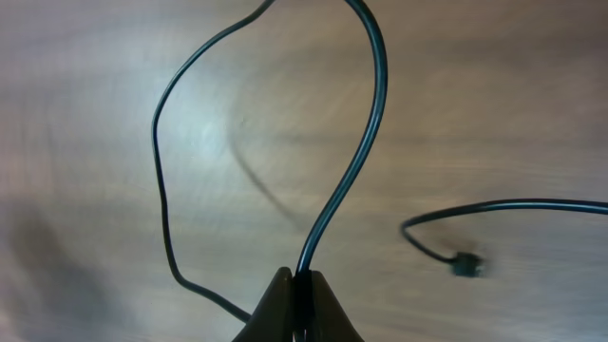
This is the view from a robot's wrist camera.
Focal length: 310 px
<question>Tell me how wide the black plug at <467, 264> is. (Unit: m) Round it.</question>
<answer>Around 0.02 metres, I'd say.</answer>
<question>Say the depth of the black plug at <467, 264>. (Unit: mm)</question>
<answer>206 millimetres, roughly.</answer>
